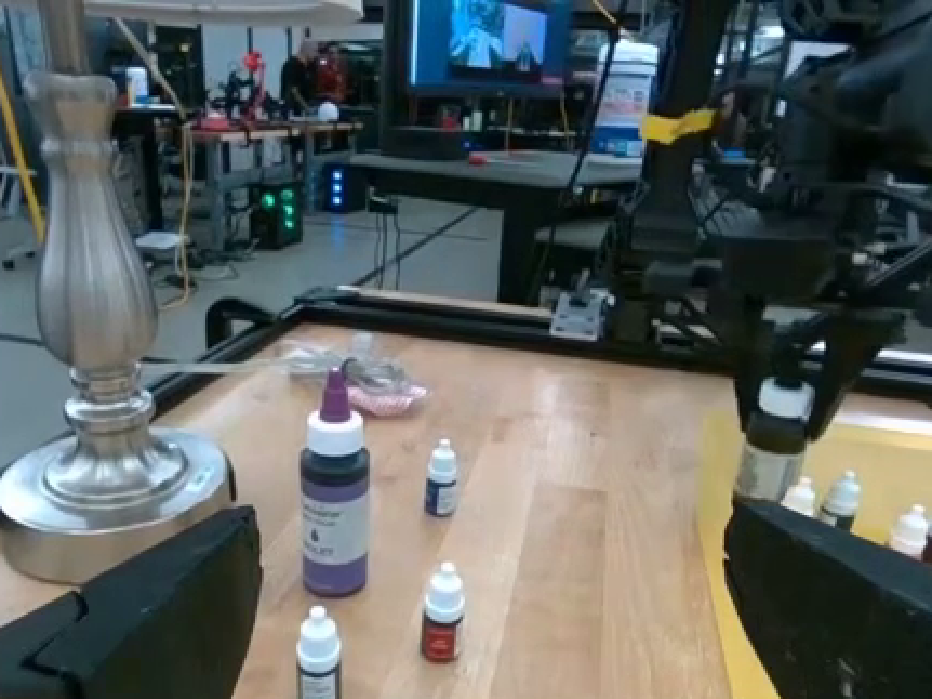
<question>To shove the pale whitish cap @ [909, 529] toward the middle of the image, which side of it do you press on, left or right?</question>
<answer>Right.</answer>
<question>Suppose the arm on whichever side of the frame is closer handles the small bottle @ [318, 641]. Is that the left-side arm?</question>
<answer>Yes.</answer>
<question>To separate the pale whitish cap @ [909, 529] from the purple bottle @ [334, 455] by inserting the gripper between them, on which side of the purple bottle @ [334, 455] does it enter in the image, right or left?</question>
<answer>Right.</answer>
